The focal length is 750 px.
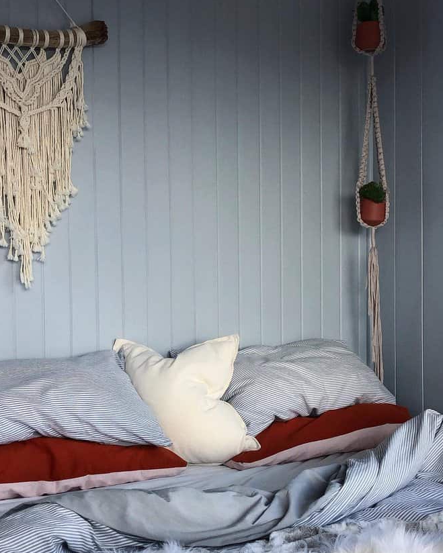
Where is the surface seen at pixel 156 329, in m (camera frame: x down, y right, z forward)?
(0.19, -0.23, 2.69)

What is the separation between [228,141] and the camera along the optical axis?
2.87m

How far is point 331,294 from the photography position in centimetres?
312

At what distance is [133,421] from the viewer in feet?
6.87

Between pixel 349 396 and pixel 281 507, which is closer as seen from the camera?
pixel 281 507

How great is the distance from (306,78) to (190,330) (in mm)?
1147

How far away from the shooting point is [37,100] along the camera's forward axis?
2446mm

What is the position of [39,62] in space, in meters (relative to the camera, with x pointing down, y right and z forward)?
(-0.70, -0.59, 2.45)

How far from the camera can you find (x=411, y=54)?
2.95m

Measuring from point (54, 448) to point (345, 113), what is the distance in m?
1.90

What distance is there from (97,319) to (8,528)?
3.89ft

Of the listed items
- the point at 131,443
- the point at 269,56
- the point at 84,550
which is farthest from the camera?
the point at 269,56

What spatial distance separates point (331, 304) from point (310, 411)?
30.9 inches

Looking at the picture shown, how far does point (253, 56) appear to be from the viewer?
2.92m

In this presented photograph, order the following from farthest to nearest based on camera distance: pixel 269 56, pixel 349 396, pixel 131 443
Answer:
pixel 269 56 > pixel 349 396 > pixel 131 443

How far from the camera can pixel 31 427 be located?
77.2 inches

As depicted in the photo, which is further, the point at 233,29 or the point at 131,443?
the point at 233,29

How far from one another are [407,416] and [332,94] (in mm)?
1387

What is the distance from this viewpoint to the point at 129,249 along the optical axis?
8.70 feet

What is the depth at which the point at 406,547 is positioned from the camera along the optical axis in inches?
51.8

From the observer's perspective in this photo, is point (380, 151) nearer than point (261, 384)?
No

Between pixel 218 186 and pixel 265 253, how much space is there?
1.08 ft

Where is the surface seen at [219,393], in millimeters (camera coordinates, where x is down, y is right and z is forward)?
(372, -6, 2384)
